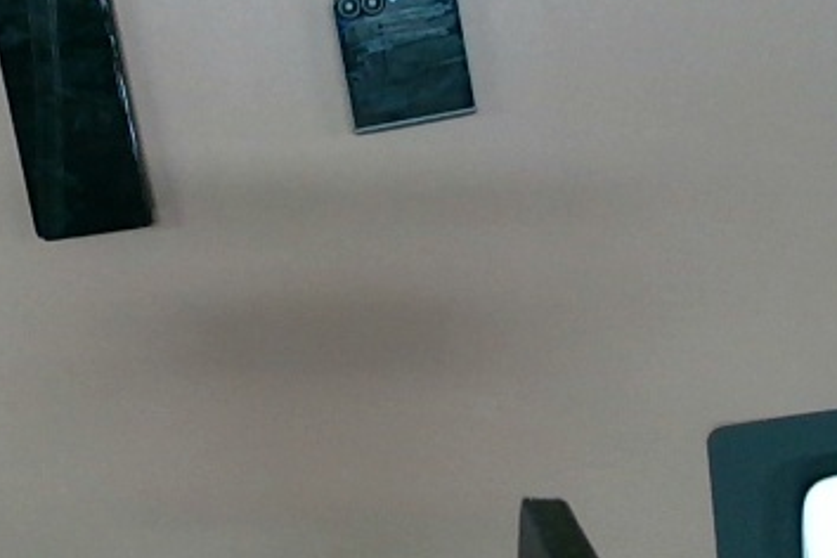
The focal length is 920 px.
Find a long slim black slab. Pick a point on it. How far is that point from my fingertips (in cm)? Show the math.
Where the fingertips would meet: at (252, 517), depth ≈ 16.4 cm
Long slim black slab: at (69, 100), depth ≈ 53.8 cm
Forward = object depth - fingertip depth = 53.8 - 16.4 = 37.4 cm
Right of the fingertips ≈ -13.1 cm
Down from the fingertips ≈ -10.4 cm
Distance = √(forward² + right² + down²) = √(37.4² + (-13.1)² + (-10.4)²) = 41.0 cm
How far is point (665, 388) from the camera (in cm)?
56.4
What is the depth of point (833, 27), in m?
0.518
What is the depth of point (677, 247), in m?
0.547
